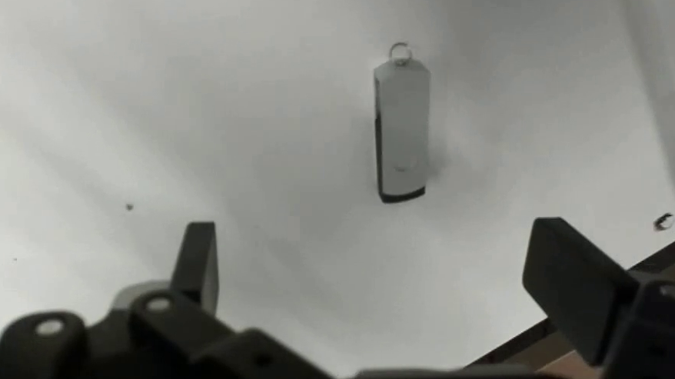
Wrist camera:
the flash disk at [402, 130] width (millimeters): 21
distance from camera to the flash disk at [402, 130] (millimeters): 216
